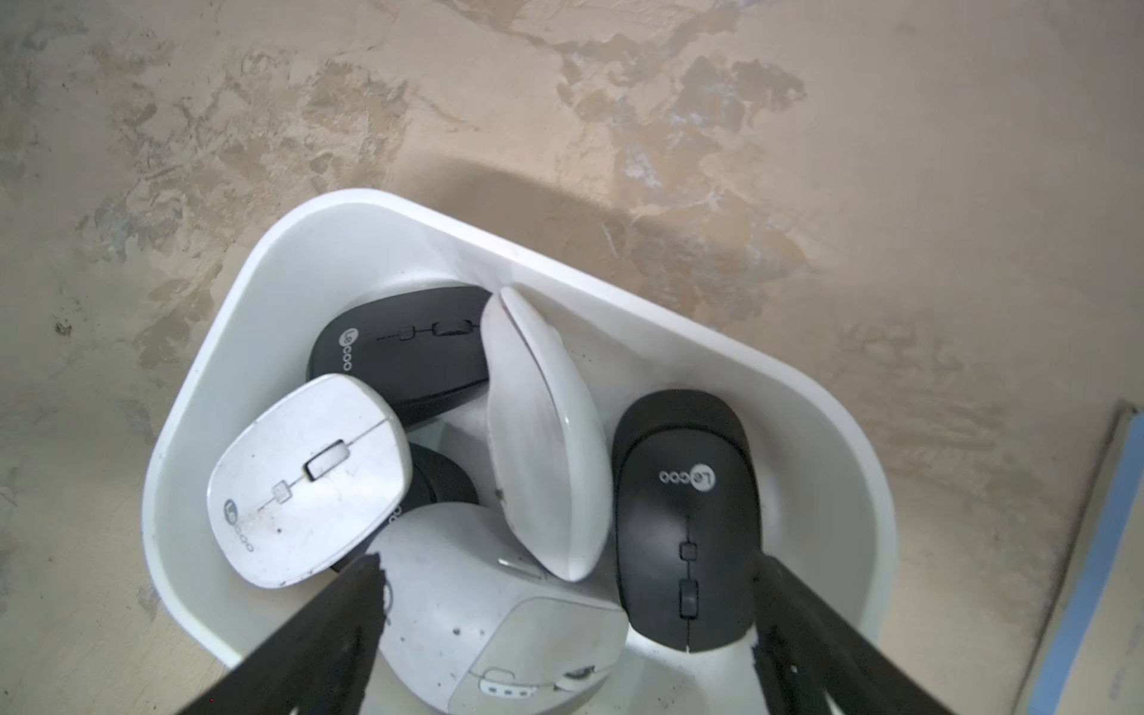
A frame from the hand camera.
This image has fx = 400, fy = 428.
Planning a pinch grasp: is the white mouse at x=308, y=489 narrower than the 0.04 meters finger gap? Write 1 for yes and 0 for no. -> 0
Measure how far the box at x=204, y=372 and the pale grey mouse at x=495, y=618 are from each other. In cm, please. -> 15.1 centimeters
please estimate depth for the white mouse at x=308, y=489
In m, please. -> 0.151 meters
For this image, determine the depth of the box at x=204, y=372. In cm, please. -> 16.7 centimeters
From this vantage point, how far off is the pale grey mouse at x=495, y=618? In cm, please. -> 14.1 centimeters
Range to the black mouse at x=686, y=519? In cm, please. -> 15.8 centimeters
